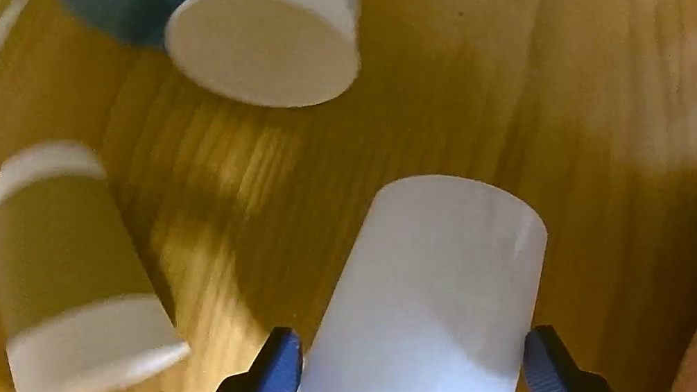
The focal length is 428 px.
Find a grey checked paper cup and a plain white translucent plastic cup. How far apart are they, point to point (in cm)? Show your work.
Grey checked paper cup: pixel (277, 4), depth ≈ 11.9 cm
Plain white translucent plastic cup: pixel (426, 323), depth ≈ 10.9 cm
Offset across the image ≈ 10.7 cm
Depth offset = 11.9 − 10.9 = 1.0 cm
Total distance = √(offset across the image² + depth offset²) = √(10.7² + 1.0²) = 10.7 cm
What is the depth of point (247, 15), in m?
0.122
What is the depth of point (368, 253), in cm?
12.6
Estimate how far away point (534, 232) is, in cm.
12.5
